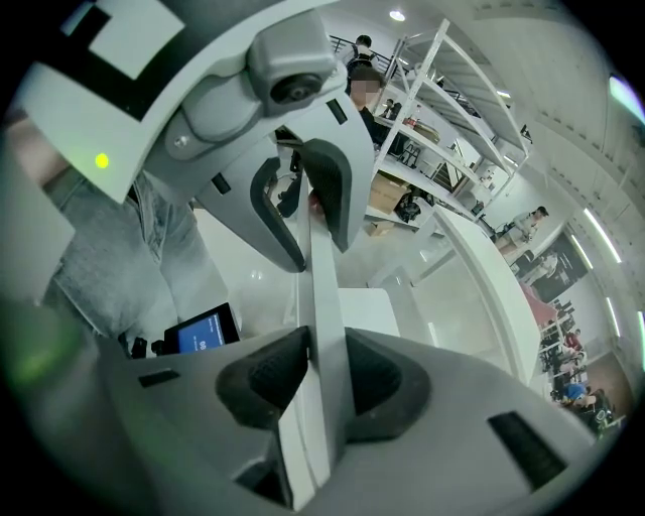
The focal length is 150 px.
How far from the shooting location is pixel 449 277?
157.8 cm

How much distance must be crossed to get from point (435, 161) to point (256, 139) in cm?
504.5

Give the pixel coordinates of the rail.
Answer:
(325, 293)

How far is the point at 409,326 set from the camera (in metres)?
1.05

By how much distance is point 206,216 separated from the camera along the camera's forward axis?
3.768 ft

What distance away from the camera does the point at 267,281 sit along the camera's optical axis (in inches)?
38.92

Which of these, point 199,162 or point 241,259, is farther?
point 241,259

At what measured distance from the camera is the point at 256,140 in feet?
0.24

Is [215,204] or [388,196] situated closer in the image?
[215,204]

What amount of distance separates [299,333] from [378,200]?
1.63m

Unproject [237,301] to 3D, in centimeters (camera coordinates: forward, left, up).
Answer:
(86.6, 55.0, -32.1)

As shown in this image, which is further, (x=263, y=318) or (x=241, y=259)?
(x=241, y=259)

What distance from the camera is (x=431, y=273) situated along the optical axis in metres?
1.12

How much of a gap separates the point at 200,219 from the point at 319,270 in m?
1.51

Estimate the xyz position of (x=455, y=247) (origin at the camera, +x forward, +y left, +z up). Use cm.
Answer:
(53.5, -56.8, 1.8)

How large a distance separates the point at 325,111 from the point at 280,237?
0.09 m

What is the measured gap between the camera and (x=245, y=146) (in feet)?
0.24

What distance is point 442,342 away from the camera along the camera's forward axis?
1.01m
